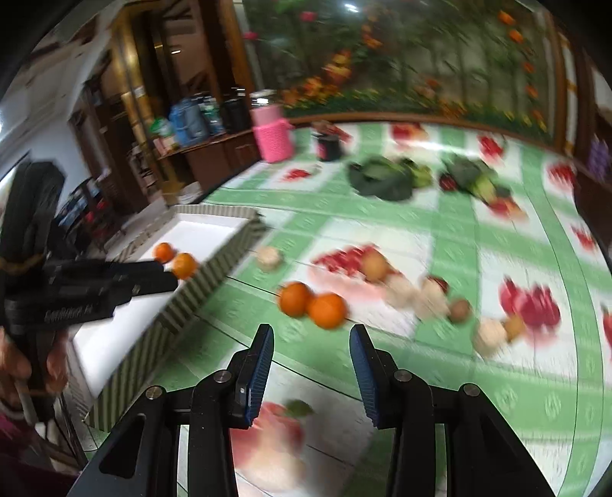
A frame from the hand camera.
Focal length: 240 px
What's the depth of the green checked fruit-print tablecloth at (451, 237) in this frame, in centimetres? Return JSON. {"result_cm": 24.3}
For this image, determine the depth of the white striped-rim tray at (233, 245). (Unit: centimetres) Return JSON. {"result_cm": 26.3}
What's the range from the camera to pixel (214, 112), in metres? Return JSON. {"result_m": 1.288}
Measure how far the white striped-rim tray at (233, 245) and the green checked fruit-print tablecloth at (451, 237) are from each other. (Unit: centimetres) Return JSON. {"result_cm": 25.9}
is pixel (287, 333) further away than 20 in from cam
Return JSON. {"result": false}
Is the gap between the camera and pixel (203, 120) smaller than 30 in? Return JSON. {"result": false}
